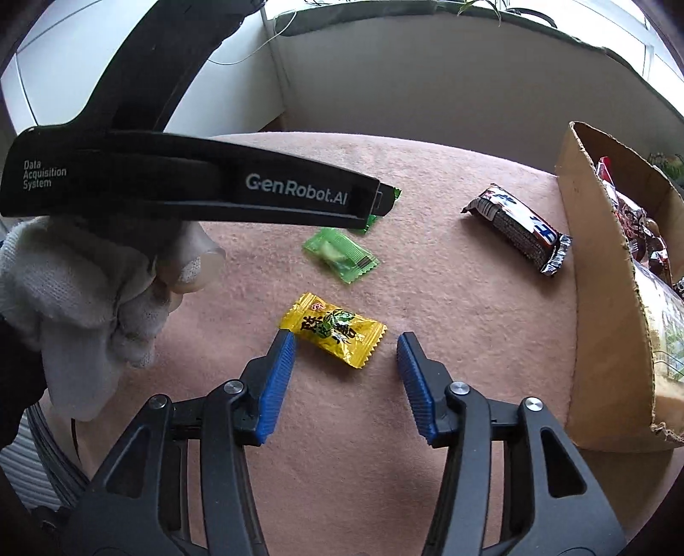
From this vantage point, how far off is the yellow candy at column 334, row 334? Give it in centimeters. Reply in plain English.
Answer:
In camera coordinates, the yellow candy at column 334, row 334 has a depth of 12.4cm.
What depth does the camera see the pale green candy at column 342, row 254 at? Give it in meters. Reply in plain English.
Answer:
Looking through the camera, the pale green candy at column 342, row 254 is about 0.160m away.
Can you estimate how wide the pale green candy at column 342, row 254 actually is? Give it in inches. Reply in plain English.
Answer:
The pale green candy at column 342, row 254 measures 0.9in across.
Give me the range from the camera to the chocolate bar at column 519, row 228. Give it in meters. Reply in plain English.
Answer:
Looking through the camera, the chocolate bar at column 519, row 228 is about 0.137m away.
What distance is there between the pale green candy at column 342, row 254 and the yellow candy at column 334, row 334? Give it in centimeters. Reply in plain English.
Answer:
Straight-line distance, the pale green candy at column 342, row 254 to the yellow candy at column 334, row 334: 5.4cm.
